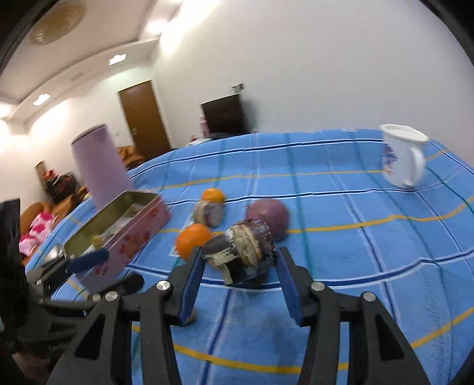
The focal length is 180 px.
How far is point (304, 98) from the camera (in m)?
1.19
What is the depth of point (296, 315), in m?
0.07
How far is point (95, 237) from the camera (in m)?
0.26
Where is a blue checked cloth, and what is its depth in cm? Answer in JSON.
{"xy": [361, 233], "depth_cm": 17.7}
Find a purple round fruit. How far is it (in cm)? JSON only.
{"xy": [272, 211], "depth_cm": 18.5}
